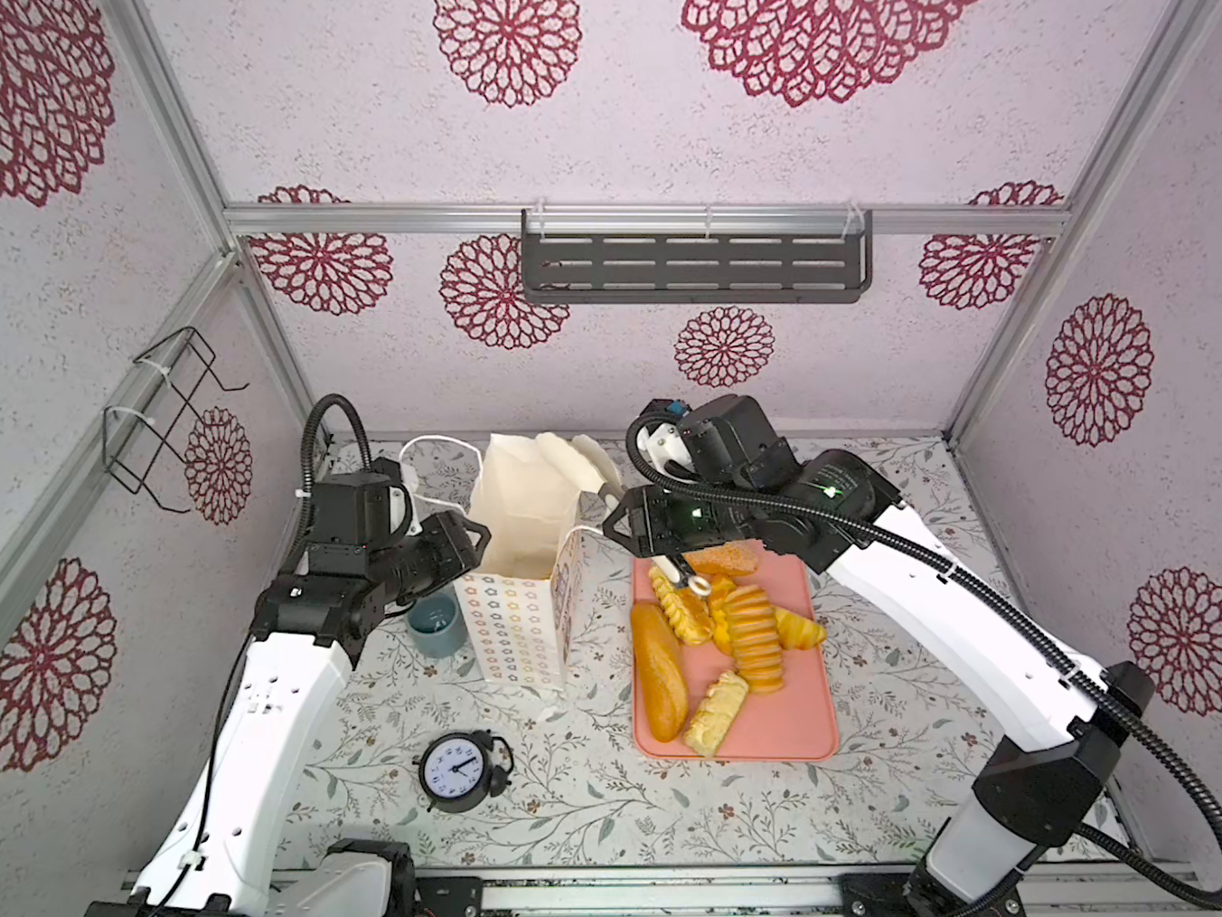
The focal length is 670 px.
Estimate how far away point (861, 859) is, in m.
0.797
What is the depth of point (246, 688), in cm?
47.3
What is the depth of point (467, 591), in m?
0.751
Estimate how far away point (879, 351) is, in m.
1.159
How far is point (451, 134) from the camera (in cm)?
87.6
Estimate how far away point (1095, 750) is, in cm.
41.2
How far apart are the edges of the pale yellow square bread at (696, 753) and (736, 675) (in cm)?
11.1
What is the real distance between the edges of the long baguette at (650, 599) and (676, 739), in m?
0.193
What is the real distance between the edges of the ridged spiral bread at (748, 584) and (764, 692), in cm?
14.5
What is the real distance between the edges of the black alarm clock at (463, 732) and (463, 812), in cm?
9.2
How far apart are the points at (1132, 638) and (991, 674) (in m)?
0.612
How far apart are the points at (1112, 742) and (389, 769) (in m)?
0.766
